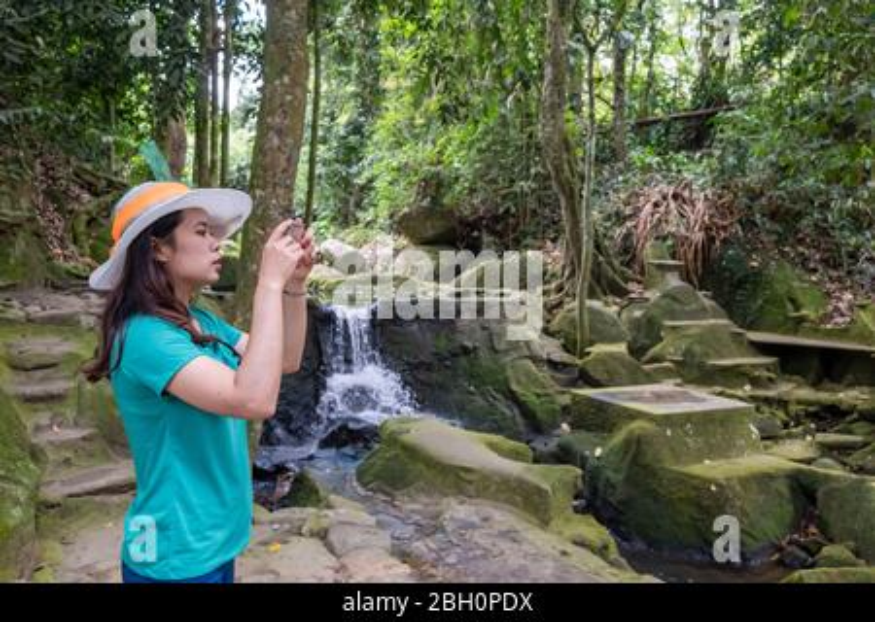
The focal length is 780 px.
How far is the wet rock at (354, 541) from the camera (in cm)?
393.8
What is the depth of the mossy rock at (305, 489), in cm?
518.4
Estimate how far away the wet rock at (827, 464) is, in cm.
687.5
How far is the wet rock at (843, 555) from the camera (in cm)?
518.0
